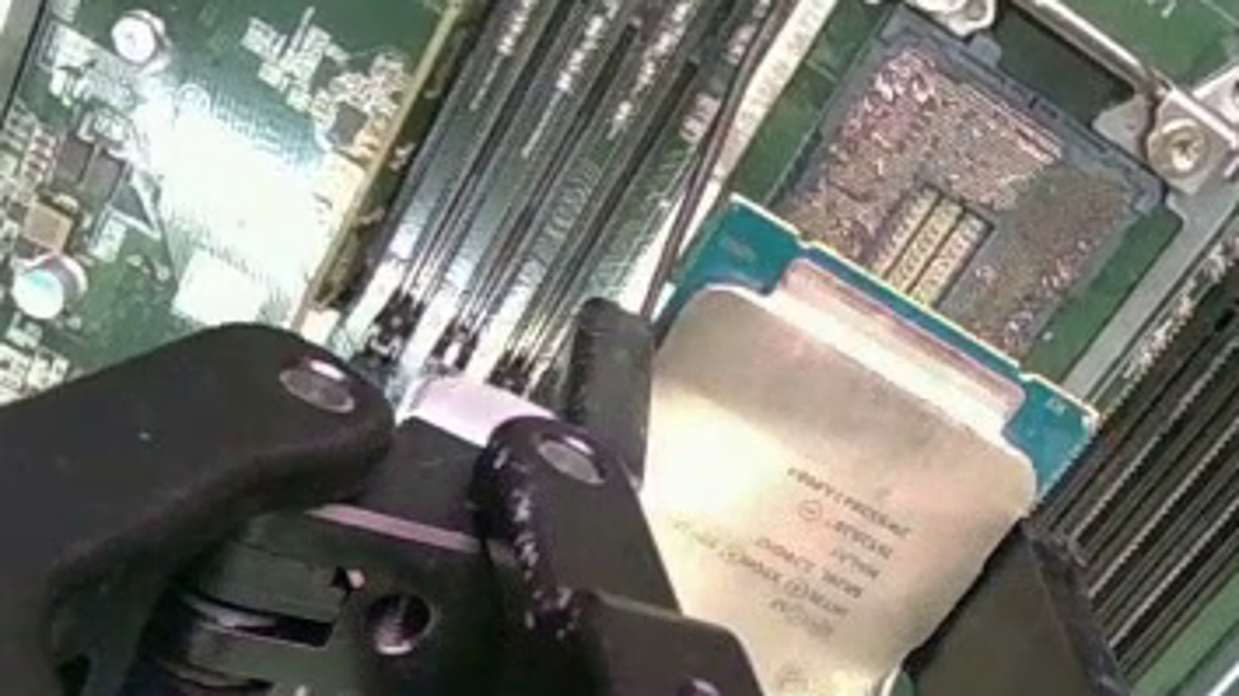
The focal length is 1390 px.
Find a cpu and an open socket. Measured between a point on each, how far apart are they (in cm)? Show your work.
Cpu: pixel (841, 484), depth ≈ 14.5 cm
Open socket: pixel (974, 148), depth ≈ 21.5 cm
Difference in the image plane ≈ 6.2 cm
Depth difference = 21.5 - 14.5 = 7.0 cm
Total distance = √(difference in the image plane² + depth difference²) = √(6.2² + 7.0²) = 9.4 cm
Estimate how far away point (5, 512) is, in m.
0.077
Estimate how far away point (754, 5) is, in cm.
20.9
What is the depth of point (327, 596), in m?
0.101
